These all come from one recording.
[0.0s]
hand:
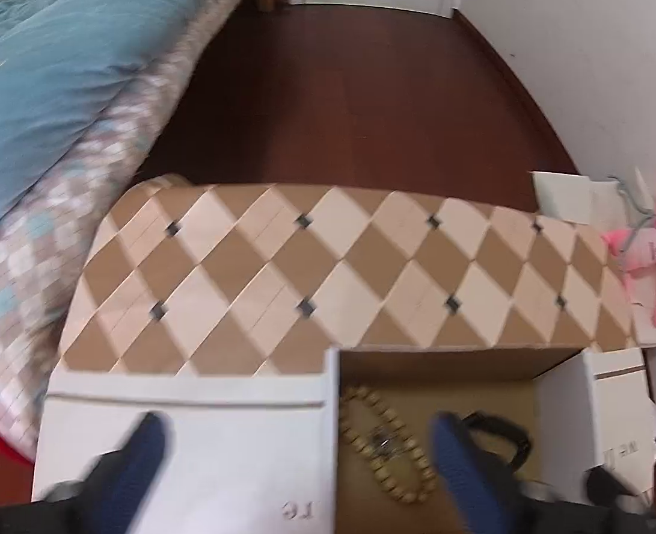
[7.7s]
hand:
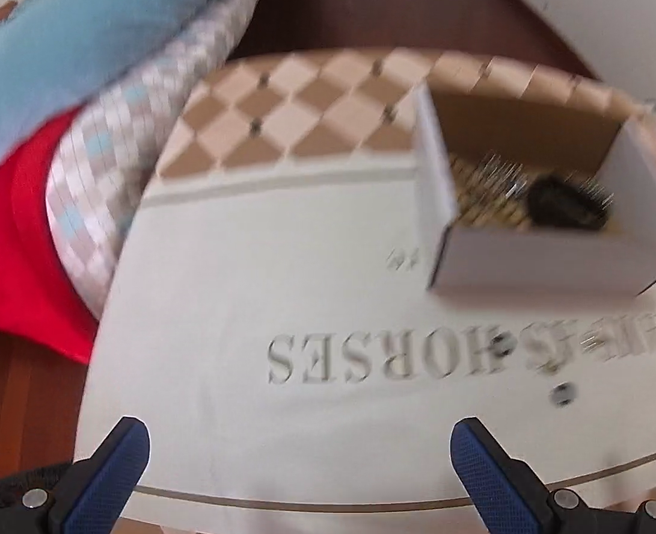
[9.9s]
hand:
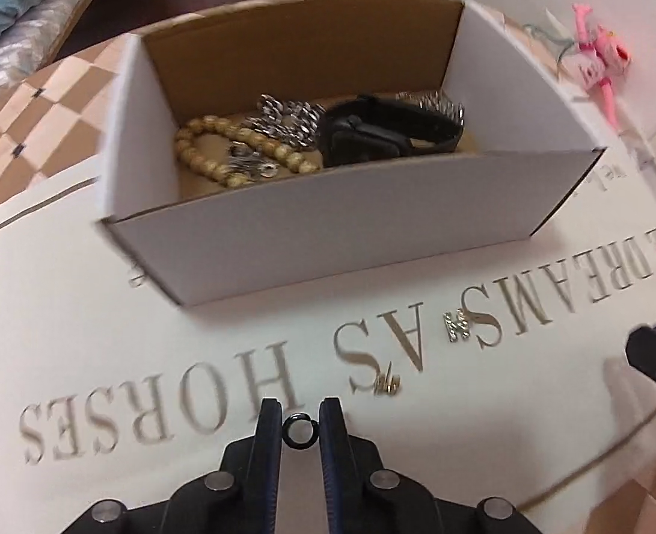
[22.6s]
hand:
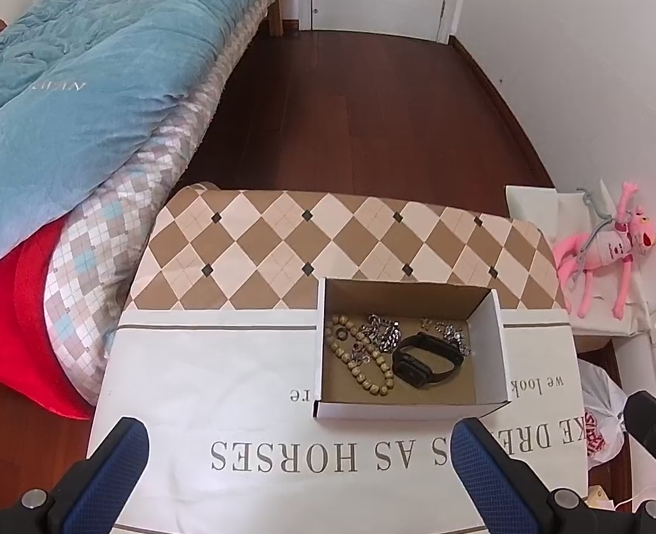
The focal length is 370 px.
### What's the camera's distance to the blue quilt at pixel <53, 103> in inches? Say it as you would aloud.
Fifteen inches

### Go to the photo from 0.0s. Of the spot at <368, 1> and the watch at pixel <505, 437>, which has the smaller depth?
The watch at pixel <505, 437>

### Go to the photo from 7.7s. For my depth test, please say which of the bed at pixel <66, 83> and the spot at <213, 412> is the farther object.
The bed at pixel <66, 83>

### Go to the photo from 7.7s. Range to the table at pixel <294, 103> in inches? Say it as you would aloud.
Thirteen inches

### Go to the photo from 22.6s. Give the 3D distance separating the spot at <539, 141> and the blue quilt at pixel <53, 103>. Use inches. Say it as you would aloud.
Fifty-nine inches

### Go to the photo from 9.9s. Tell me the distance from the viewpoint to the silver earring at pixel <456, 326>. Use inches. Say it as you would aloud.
Six inches

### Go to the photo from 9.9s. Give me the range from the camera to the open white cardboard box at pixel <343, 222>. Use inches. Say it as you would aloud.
Five inches

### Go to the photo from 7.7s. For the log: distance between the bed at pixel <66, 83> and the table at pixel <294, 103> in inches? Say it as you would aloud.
Ten inches

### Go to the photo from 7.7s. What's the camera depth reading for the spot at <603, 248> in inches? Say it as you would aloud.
Six inches

